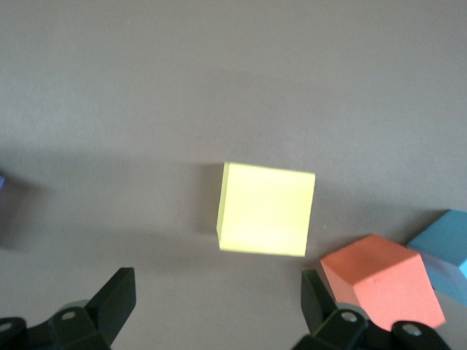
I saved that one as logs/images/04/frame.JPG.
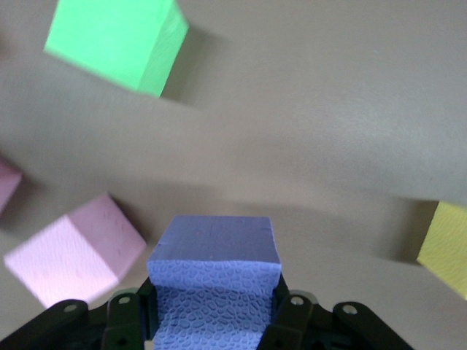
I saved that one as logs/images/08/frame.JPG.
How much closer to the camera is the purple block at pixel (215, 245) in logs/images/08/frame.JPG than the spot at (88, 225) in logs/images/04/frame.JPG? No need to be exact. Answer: 4 inches
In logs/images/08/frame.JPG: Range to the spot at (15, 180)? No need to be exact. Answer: ~10 inches
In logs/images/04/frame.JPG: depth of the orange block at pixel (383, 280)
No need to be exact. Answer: ~8 inches
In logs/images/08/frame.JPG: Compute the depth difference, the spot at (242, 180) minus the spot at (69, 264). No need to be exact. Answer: ~2 inches
